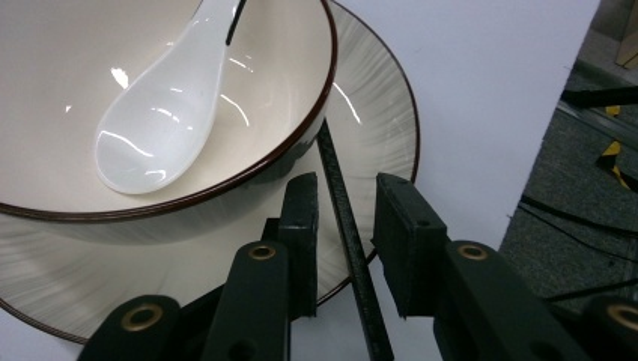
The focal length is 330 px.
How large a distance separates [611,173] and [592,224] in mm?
206

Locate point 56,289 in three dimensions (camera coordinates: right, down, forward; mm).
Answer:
(-92, 38, 114)

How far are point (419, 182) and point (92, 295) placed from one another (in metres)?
0.14

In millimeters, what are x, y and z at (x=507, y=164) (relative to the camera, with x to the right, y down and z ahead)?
(98, -8, 168)

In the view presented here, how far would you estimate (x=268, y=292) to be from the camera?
2.23 inches

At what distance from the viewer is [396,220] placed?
0.261 feet

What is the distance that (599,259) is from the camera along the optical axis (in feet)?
2.78

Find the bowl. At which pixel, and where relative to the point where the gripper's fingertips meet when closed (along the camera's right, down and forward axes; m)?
(60,74), offset (-0.112, -0.049, 0.017)

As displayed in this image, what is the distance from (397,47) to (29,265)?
205 mm

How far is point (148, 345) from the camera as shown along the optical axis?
48 mm

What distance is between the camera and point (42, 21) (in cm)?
12.3

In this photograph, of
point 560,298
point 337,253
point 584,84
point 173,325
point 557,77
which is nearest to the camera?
point 173,325

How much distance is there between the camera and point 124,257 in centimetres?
12.5

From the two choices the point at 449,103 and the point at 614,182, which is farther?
the point at 614,182

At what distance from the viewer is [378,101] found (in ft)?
0.51

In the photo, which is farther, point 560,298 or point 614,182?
point 614,182

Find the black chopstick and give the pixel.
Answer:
(351, 248)

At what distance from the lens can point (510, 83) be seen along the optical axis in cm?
19.4

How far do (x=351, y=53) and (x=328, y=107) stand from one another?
2.9 centimetres
